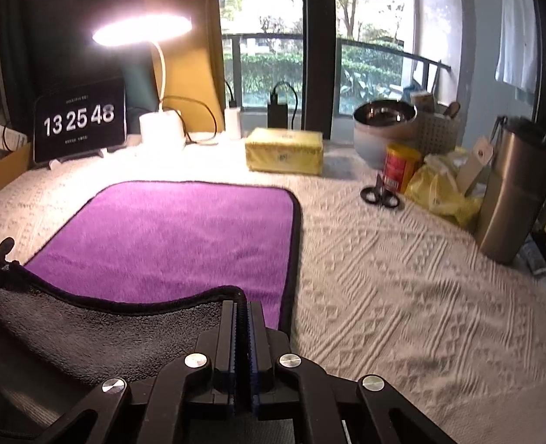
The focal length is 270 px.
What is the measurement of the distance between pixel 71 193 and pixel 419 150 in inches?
24.37

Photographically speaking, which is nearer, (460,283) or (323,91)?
(460,283)

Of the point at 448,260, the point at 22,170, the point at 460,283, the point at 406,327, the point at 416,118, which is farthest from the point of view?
the point at 22,170

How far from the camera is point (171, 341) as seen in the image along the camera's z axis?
0.125 meters

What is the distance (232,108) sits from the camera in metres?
0.472

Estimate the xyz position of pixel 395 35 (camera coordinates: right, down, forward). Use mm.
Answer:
(1119, -1623, 1737)

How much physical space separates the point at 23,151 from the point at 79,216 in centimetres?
38.9

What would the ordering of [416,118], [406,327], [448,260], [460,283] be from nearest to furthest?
[406,327] → [460,283] → [448,260] → [416,118]

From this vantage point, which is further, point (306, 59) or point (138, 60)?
point (306, 59)

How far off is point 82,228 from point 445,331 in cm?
40.2

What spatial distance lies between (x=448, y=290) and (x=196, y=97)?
53.2cm

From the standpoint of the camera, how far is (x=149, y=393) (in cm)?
5.7

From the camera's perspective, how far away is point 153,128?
1.610 feet

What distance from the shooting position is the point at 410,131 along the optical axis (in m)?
0.381

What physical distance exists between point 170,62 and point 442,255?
558 millimetres

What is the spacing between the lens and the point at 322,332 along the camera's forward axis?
0.185m

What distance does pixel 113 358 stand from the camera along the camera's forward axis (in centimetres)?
11.3

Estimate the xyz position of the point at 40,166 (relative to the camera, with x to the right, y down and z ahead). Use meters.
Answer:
(-0.556, -0.147, 0.460)

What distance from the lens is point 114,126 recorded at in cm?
49.5

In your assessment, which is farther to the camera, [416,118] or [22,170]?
[22,170]

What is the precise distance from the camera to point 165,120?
0.488 meters

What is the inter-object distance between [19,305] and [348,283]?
27.5 cm

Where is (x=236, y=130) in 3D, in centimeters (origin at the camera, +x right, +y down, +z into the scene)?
(-6.6, -17.1, 47.7)
